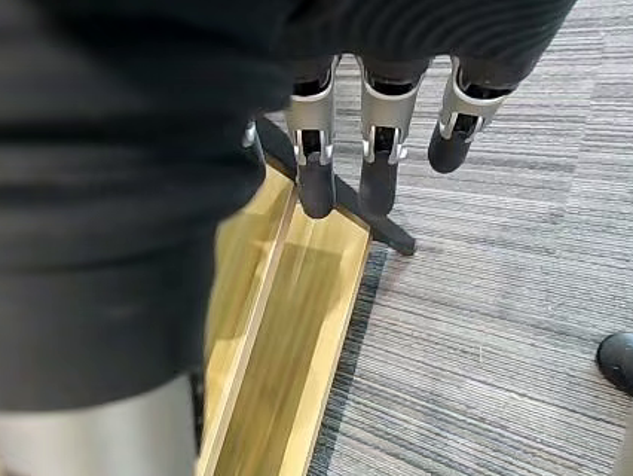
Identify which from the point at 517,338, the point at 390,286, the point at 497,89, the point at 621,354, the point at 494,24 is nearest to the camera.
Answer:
the point at 494,24

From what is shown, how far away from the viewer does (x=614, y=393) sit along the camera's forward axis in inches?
18.18

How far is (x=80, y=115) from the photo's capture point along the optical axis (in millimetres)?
43

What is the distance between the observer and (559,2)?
0.072 metres

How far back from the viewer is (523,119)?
57.5 cm

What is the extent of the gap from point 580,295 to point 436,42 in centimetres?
51.5

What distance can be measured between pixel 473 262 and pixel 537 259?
0.077 m

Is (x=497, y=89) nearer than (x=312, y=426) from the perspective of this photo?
Yes

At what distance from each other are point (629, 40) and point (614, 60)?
0.030m

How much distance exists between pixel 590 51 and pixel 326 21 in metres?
0.631

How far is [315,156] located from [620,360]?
46.7 cm

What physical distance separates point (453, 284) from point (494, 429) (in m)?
0.177

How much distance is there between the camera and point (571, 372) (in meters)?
0.485

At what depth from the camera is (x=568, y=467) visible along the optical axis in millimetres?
469

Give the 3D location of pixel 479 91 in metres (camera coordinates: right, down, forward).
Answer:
(0.047, -0.042, 0.125)

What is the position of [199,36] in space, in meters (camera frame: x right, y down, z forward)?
(-0.012, -0.020, 0.046)

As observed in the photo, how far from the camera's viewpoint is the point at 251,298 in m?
0.405

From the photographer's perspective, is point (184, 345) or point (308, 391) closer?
point (184, 345)

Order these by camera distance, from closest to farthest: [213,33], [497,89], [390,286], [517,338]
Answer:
[213,33] < [497,89] < [517,338] < [390,286]

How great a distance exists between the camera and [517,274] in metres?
0.538

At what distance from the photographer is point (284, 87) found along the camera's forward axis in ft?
0.201

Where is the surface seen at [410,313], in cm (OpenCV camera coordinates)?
(12.9, 10.2, 60.1)

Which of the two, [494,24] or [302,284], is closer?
[494,24]
